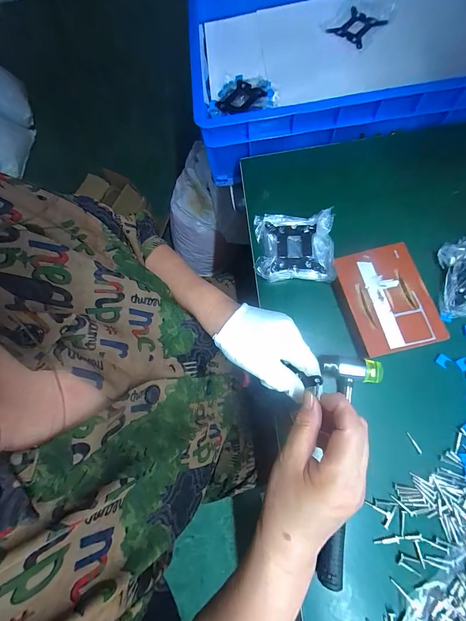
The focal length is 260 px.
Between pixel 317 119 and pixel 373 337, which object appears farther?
pixel 317 119

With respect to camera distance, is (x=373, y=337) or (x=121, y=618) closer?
(x=121, y=618)

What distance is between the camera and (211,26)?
625 mm

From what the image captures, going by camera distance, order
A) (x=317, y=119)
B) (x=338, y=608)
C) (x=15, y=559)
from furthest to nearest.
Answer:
(x=317, y=119)
(x=338, y=608)
(x=15, y=559)

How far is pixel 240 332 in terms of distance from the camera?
0.953 ft

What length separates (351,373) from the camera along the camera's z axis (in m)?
0.34

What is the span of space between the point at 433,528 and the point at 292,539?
209 mm

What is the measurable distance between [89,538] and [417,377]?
0.38 m

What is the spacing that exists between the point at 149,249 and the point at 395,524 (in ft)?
1.48

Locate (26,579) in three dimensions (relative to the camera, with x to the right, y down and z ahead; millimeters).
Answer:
(-112, 146, 147)

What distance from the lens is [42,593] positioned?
152mm

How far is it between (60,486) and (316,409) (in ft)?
0.65

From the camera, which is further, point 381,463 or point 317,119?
point 317,119

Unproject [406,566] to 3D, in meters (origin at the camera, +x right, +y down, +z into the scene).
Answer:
(0.188, 0.278, 0.299)

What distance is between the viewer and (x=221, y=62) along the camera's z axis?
74.4 cm

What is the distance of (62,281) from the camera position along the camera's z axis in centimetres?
20.6

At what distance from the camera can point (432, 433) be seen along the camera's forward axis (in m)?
0.33

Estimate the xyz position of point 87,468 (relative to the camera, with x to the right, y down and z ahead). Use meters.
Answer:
(-0.098, 0.105, 0.180)

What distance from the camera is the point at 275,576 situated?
0.22 m

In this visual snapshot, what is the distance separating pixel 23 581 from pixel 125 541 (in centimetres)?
6.8

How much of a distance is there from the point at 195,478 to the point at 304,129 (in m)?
0.53

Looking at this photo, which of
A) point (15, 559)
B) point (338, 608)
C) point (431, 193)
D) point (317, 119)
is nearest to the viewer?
point (15, 559)

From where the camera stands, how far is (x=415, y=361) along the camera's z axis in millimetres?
350
